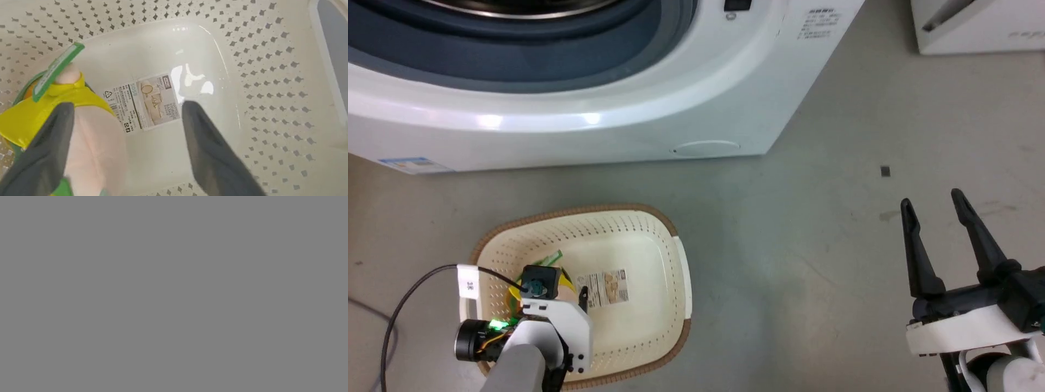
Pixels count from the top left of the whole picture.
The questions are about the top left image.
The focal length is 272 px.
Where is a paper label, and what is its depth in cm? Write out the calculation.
Pixel: (145, 102)
Opposite edges: (133, 82), (147, 130)
Apparent span = sqrt((147 - 133)**2 + (130 - 82)**2) = 50 px
Physical span ~ 5.9 cm
Depth = focal length * physical span / apparent span = 272 * 5.9 / 50 = 32.1 cm
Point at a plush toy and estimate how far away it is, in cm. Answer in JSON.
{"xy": [92, 151], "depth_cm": 17.5}
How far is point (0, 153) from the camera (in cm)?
26.4
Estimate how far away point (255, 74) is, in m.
0.274
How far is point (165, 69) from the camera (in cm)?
32.7
